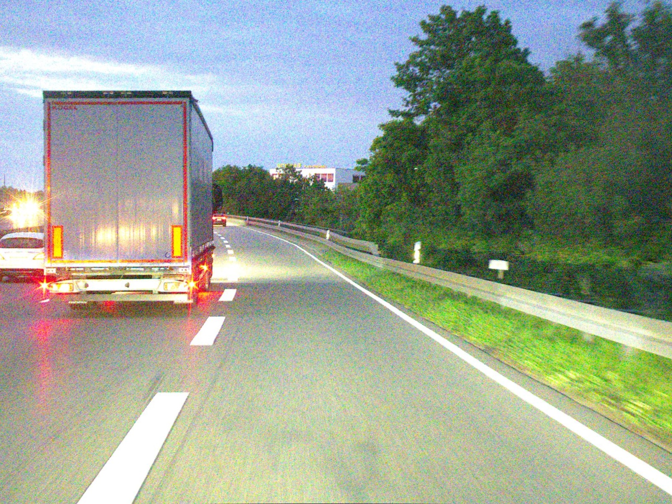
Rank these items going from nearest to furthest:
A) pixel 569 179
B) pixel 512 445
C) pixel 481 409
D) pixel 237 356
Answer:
pixel 512 445
pixel 481 409
pixel 237 356
pixel 569 179

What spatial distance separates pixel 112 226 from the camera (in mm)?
23624

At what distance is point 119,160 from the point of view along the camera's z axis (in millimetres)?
23594

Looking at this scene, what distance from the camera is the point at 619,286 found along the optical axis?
27.2 meters

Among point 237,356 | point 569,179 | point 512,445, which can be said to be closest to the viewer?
point 512,445

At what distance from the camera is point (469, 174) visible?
49976 mm

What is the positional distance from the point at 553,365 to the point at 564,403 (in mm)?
2785

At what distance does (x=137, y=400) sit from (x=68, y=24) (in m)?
11.7

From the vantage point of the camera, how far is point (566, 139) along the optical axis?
147 ft

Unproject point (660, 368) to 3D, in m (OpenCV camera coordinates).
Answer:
(3.18, 1.13, 14.15)

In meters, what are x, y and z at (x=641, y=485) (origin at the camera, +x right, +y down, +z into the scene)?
(1.84, 1.40, 8.69)

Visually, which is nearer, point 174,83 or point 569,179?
point 174,83

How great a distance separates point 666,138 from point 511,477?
72.6ft

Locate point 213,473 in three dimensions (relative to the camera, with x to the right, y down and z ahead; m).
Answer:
(-0.77, 1.38, 9.03)

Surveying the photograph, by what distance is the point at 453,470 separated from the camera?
30.2 feet

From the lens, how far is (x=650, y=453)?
32.6 ft

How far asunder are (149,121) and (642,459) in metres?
15.3

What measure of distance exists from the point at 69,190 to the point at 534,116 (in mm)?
25871

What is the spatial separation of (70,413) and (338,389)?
2908 mm

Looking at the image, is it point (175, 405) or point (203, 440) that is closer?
point (203, 440)

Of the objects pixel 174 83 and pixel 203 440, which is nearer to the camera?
pixel 203 440

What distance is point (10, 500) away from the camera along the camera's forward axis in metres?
8.09

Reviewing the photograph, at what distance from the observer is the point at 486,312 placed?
75.4 feet
